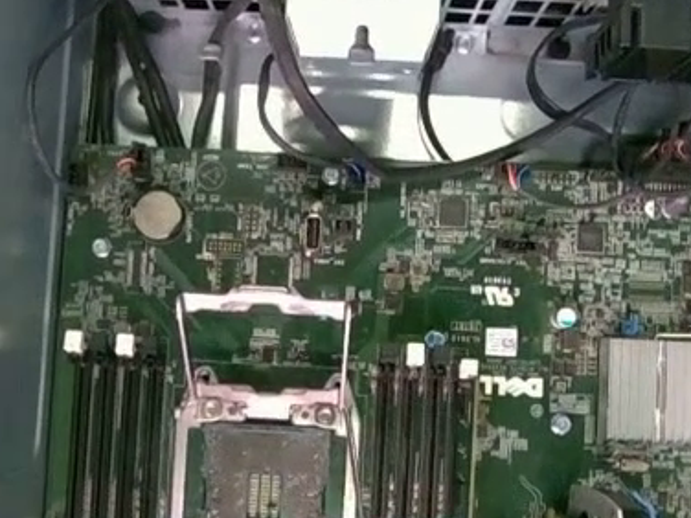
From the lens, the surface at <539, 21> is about 13 inches away.
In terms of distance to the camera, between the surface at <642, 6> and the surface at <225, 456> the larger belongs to the surface at <225, 456>.
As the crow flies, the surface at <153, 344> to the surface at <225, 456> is 2 inches.
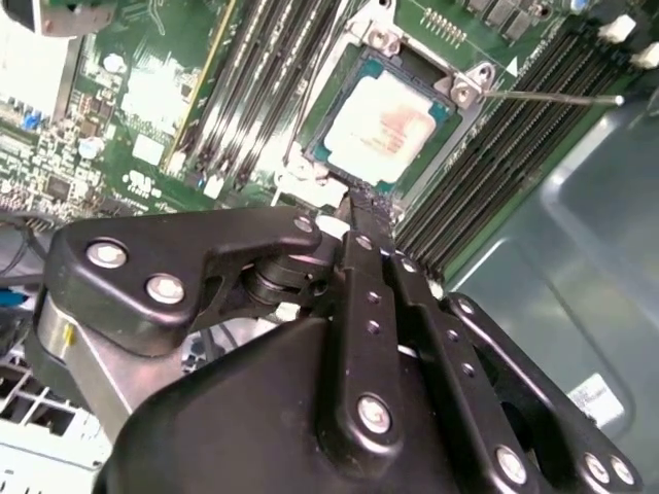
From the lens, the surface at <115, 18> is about 7 inches away.
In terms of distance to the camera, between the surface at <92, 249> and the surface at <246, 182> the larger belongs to the surface at <246, 182>.
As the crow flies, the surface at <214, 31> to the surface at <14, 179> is 5 inches.
